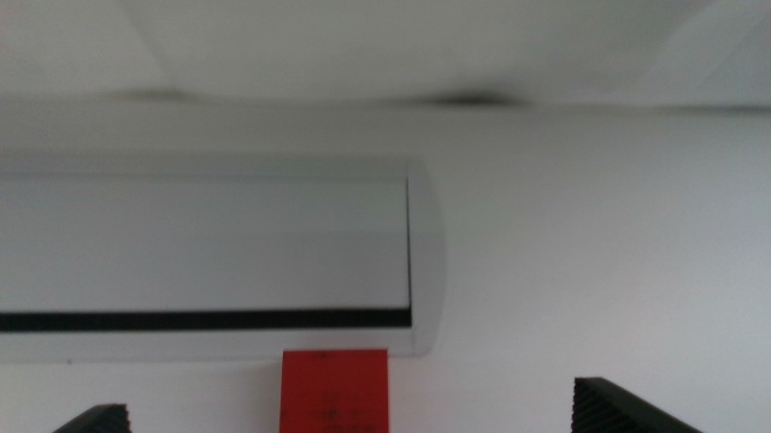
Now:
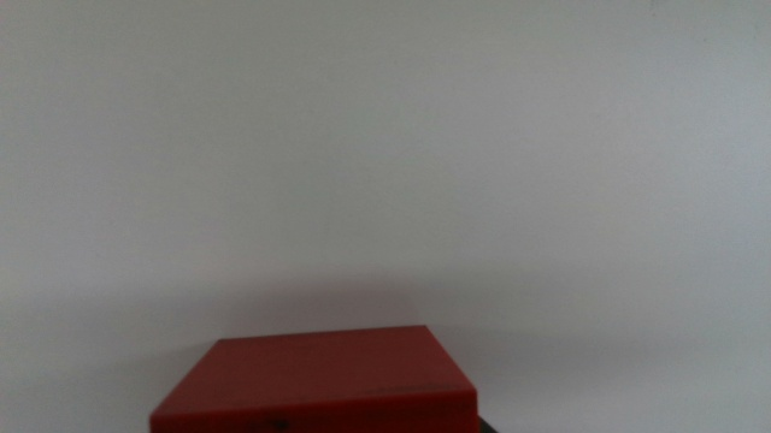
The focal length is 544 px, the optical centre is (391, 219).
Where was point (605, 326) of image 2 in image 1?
out of view
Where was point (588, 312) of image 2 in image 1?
out of view
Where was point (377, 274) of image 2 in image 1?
out of view
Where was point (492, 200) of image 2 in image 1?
out of view
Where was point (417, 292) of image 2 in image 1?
out of view
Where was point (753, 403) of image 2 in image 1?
out of view
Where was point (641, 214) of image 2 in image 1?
out of view
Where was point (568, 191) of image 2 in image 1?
out of view
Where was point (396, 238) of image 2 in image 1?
out of view
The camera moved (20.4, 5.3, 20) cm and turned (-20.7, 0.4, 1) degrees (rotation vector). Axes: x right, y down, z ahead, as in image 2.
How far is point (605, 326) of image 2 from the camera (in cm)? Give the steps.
Match in image 1: out of view, so can't triangulate
Depth by eye ≈ 13.2 cm
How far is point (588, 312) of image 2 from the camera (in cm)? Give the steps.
Match in image 1: out of view, so can't triangulate
Depth by eye ≈ 13.2 cm
